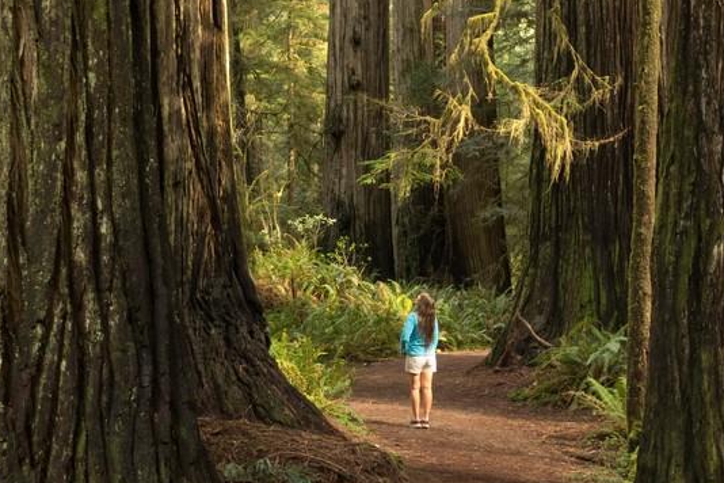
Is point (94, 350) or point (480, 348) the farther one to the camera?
point (480, 348)

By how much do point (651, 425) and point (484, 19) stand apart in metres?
3.59

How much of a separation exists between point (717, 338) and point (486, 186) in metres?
12.0

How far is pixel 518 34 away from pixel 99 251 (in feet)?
68.8

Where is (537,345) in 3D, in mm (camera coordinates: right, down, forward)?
(1783, 1065, 12024)

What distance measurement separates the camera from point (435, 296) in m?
16.6

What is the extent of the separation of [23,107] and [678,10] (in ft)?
14.8

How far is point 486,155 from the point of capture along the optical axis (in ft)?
57.6

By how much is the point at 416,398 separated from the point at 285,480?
10.7 ft

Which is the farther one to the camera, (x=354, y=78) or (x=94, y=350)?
(x=354, y=78)

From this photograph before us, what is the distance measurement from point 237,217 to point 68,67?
3892 mm

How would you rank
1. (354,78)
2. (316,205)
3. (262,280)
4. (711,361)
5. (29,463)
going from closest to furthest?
(29,463), (711,361), (262,280), (354,78), (316,205)

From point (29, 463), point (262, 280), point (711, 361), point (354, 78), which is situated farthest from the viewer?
point (354, 78)

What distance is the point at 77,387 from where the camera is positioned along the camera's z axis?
3.57m

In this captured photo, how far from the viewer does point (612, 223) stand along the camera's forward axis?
11.5 metres

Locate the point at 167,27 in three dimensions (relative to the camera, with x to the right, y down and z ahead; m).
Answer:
(-0.93, -1.02, 5.43)

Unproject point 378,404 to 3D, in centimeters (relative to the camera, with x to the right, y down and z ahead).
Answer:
(14, 149, 1054)

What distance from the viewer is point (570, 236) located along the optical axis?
12.0 metres

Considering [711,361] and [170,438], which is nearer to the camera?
[170,438]

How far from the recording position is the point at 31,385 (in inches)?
137

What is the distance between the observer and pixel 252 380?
709 cm

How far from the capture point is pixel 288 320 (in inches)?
565

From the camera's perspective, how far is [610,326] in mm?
11343
